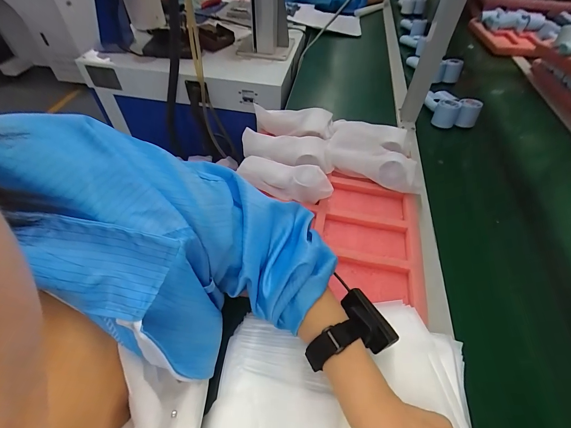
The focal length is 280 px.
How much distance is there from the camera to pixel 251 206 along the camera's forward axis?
0.32 meters

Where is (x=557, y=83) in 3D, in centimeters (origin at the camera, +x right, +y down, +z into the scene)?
(74.8, -35.9, 78.2)

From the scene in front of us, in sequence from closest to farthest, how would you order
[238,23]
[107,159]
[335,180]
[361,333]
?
[107,159]
[361,333]
[335,180]
[238,23]

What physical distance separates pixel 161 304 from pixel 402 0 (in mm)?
1295

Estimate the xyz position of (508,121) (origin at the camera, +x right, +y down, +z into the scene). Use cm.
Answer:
(69.6, -28.8, 88.4)

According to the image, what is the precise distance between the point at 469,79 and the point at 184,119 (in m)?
1.11

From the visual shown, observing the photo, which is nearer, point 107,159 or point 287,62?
point 107,159

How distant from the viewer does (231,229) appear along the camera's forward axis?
285mm

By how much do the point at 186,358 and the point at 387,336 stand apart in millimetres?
212

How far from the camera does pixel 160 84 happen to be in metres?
0.86

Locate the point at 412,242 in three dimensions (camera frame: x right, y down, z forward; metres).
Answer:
(0.210, 0.047, 0.469)

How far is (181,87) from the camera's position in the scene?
85.3 cm

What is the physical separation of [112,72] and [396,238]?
0.93m

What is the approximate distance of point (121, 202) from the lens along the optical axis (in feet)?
0.66

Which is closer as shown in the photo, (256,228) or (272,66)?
(256,228)

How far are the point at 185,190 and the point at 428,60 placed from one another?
1.911ft

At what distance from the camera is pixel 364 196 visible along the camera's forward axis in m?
0.54

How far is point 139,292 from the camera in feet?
0.65

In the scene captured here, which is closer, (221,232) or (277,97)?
(221,232)

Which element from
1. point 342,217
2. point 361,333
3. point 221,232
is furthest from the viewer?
point 342,217

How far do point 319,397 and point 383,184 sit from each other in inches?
14.22

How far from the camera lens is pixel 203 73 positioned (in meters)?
0.81

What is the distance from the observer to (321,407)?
312mm
